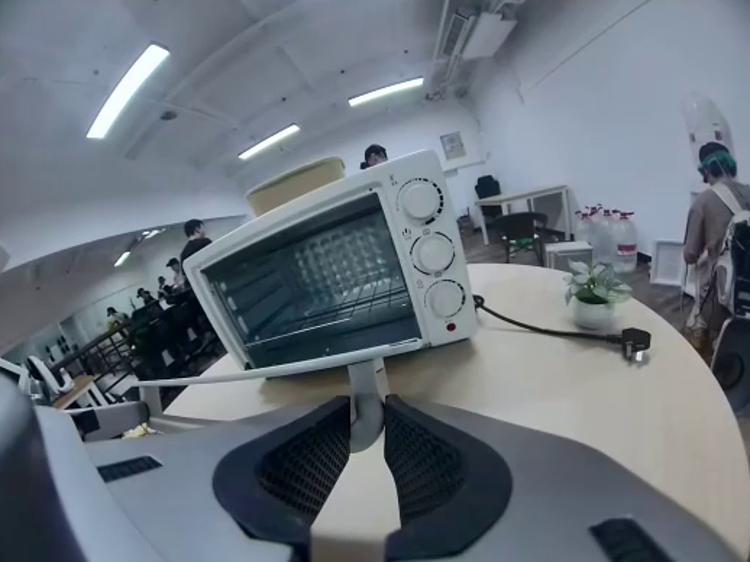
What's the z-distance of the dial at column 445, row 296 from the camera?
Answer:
From the viewpoint of this photo, the dial at column 445, row 296 is 267 mm away.
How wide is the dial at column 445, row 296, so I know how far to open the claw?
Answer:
The width of the dial at column 445, row 296 is 47 mm.
